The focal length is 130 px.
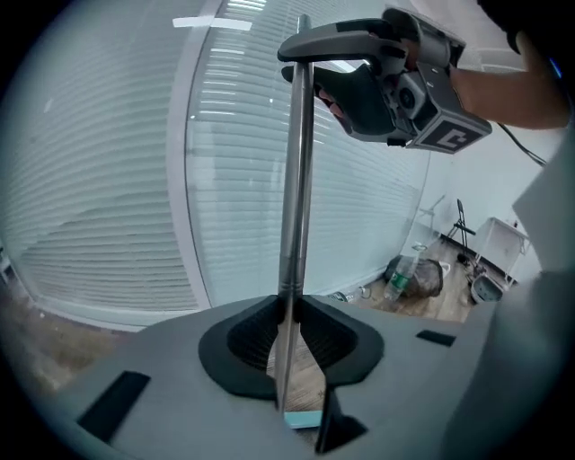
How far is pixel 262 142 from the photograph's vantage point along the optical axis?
23.4cm

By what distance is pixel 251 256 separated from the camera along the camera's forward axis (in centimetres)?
33.2

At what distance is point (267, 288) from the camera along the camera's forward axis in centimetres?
40.2

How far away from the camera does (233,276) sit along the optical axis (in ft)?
1.095

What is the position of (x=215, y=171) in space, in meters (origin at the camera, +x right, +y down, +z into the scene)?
(-0.135, -0.111, 0.224)

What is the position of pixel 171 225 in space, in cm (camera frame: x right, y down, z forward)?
(-23.4, -1.1, 22.3)

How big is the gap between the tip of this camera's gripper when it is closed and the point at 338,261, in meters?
0.449

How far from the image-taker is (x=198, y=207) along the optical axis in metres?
0.237

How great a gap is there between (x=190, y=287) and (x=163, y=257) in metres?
0.106

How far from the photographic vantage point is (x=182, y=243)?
244mm

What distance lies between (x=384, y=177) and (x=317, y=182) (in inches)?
12.29

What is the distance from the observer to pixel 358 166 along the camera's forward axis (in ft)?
1.156

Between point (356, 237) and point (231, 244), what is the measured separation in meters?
0.444

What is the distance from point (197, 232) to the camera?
0.253 metres

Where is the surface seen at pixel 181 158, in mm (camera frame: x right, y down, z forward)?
(-181, -123, 181)

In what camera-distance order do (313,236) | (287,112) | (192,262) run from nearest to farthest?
(287,112), (192,262), (313,236)

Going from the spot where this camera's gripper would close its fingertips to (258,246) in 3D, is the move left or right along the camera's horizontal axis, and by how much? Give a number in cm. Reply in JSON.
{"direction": "left", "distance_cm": 8.1}

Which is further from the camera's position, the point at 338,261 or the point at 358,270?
the point at 358,270

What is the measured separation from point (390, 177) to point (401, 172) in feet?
0.298

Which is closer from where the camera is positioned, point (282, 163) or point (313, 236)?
point (282, 163)

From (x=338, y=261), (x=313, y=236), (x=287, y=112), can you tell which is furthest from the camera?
(x=338, y=261)

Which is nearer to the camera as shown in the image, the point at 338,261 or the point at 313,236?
the point at 313,236

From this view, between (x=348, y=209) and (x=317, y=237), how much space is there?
0.135 m

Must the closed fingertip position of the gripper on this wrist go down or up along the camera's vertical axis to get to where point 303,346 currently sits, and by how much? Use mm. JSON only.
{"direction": "down", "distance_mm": 322}

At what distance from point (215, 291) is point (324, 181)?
416 millimetres

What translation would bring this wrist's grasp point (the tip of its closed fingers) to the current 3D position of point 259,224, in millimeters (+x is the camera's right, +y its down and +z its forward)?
(-74, -68, 197)

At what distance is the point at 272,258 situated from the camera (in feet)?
1.192
